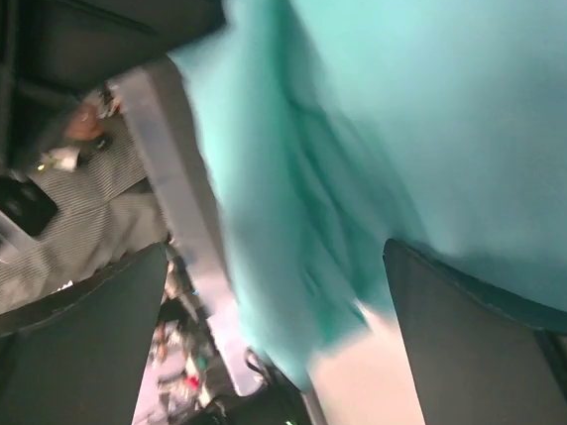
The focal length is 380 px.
depth at the teal cloth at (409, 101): 5 inches
the teal cloth lateral side relative to the gripper: right
